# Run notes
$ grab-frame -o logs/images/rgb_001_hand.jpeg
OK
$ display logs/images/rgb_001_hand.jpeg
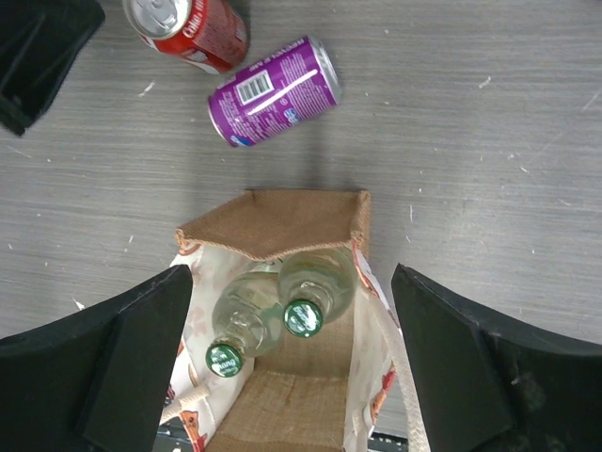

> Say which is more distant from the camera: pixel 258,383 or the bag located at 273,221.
Pixel 258,383
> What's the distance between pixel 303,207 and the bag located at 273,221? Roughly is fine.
Around 5 centimeters
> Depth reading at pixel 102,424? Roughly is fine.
Around 8 centimeters
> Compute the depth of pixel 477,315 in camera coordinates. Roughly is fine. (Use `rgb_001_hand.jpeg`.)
Around 9 centimeters
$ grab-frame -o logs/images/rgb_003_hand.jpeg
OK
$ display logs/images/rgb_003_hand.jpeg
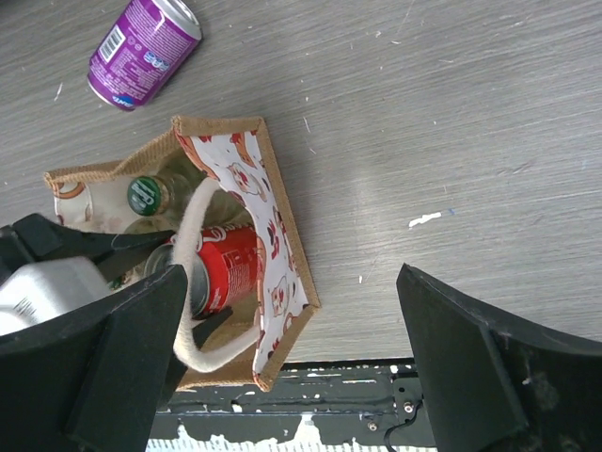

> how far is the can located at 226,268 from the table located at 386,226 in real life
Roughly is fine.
Around 18 centimeters
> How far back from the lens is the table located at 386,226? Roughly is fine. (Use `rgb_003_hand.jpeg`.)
Around 38 centimeters
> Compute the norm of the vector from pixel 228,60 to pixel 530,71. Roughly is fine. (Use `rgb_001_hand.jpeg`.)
Around 28 centimeters
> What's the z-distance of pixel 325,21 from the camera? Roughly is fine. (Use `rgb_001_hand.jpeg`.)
Around 35 centimeters
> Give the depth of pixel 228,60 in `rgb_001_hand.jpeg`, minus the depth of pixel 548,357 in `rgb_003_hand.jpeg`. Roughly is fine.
29 centimeters
